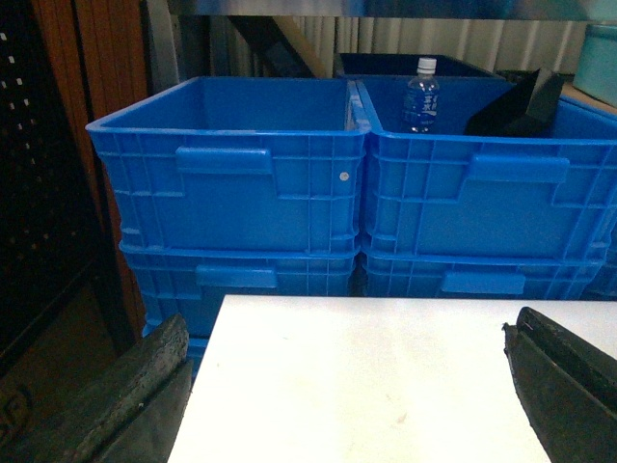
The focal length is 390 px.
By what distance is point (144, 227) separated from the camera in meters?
0.48

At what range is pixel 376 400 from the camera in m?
0.37

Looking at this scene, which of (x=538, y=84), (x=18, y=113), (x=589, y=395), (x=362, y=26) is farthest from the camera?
(x=362, y=26)

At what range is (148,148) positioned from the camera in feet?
1.40

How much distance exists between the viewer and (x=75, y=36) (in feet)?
2.45

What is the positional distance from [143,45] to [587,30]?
0.82 m

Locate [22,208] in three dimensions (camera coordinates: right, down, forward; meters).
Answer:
(-0.554, -0.060, 0.734)

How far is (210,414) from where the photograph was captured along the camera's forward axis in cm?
35.6

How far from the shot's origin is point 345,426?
0.35 meters

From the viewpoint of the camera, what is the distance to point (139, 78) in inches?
30.57

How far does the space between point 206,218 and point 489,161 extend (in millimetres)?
324

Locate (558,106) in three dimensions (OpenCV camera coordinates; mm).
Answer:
(380, -209, 600)

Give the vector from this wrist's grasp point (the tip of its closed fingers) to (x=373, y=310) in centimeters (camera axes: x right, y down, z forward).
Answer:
(6.4, 6.4, 38.1)

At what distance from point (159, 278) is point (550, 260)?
504 millimetres

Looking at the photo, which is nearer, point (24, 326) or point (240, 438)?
point (240, 438)

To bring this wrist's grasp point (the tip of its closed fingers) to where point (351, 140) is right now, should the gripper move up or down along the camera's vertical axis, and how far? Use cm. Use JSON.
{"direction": "up", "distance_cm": 13.0}

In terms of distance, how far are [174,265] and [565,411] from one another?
0.48 metres

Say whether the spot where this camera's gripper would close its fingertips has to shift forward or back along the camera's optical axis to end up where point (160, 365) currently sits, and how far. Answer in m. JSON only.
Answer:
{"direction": "back", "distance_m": 0.018}

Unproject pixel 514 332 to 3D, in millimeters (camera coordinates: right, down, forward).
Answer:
(53, 24, 102)

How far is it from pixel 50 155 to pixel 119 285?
327mm

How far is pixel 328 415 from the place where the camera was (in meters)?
0.36

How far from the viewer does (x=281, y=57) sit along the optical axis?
1142 mm

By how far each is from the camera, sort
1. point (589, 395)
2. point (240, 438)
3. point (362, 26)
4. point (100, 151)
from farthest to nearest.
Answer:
point (362, 26) > point (100, 151) > point (240, 438) > point (589, 395)

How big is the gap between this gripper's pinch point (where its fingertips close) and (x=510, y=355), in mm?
43

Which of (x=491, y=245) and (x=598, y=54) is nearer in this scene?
(x=491, y=245)

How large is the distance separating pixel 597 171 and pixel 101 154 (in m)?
0.55
